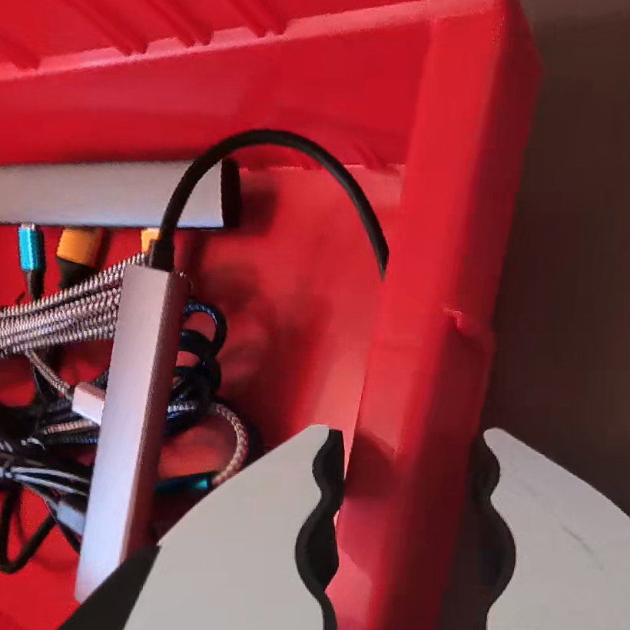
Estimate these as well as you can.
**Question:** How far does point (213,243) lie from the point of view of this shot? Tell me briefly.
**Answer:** The camera is 22.7 centimetres from point (213,243).

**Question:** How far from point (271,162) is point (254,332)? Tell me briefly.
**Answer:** approx 5.2 centimetres

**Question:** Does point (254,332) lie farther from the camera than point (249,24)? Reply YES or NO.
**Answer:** YES

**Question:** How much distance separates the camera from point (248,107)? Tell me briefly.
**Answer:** That's 19.2 centimetres.

